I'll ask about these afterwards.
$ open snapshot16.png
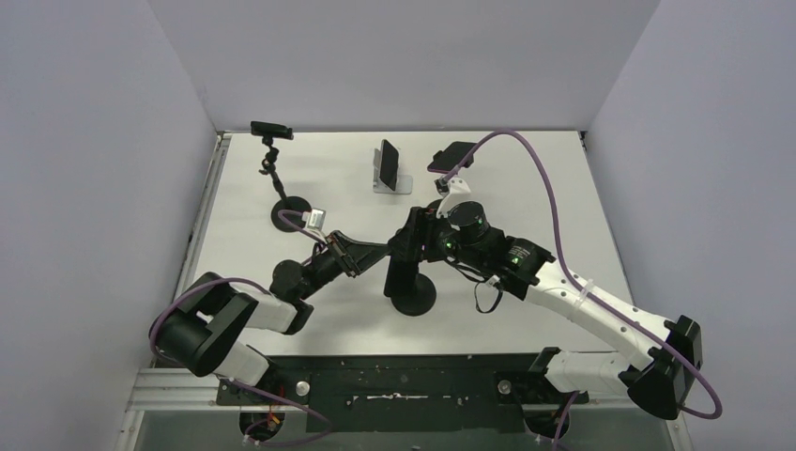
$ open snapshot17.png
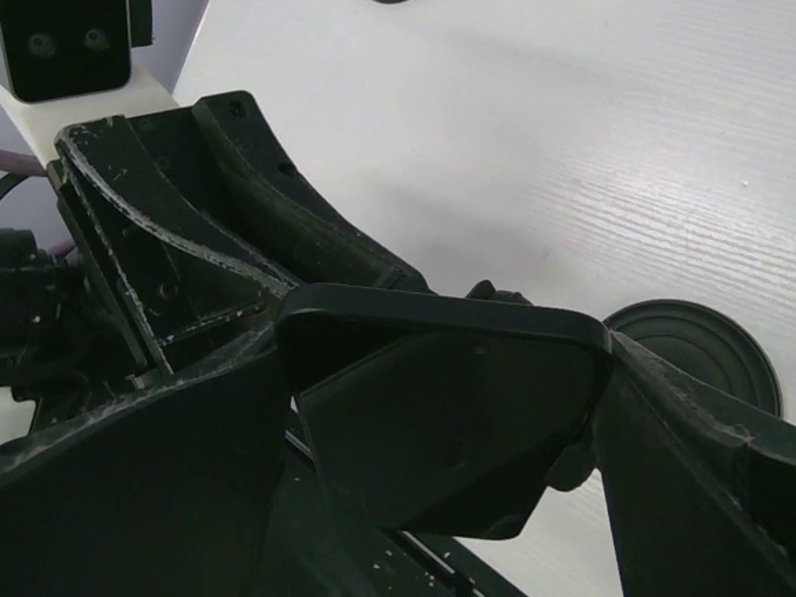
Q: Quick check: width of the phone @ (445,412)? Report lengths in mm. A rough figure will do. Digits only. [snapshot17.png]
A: 67
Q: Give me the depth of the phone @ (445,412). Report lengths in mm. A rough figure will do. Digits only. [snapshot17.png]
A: 133
